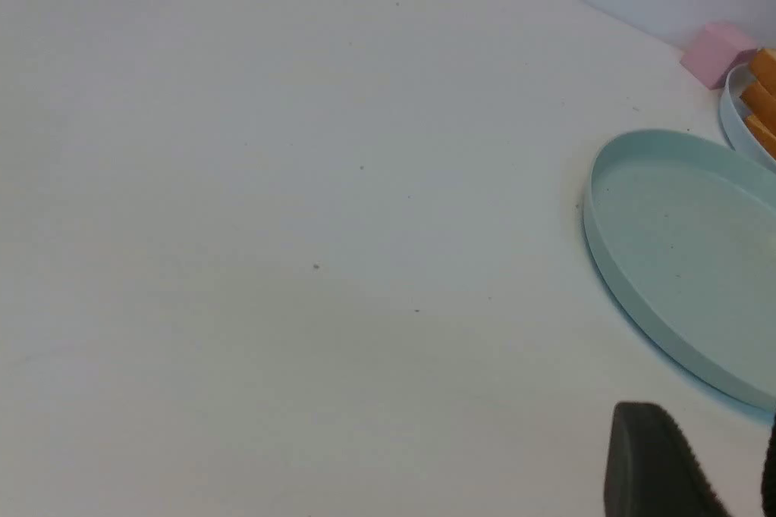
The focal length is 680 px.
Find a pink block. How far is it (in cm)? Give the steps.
Position in the image: (721, 48)
Edges: (698, 35), (733, 66)
Span in the image = √((733 − 698)² + (66 − 35)²) = 47 px
Actual span ≈ 3.5 cm
Distance from the camera = focal length × actual span ÷ span in the image = 680 × 3.5 ÷ 47 = 50.6 cm
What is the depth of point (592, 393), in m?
0.289
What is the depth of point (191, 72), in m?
0.317
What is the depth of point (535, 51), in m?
0.467
